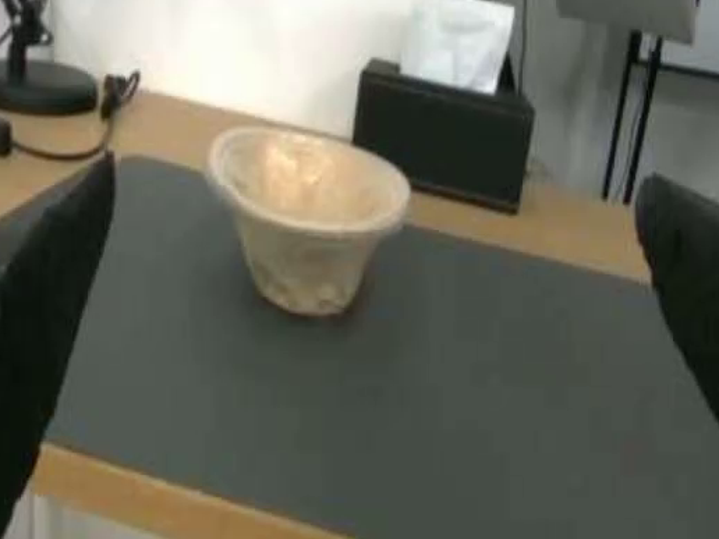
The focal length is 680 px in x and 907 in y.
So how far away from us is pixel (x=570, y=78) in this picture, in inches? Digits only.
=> 120.0
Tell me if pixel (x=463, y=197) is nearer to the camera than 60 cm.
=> No.
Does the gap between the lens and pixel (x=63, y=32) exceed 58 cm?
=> Yes.
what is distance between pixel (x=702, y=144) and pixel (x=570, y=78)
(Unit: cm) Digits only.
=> 57.5
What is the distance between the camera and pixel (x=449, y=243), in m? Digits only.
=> 0.665
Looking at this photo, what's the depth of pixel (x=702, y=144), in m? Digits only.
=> 2.880
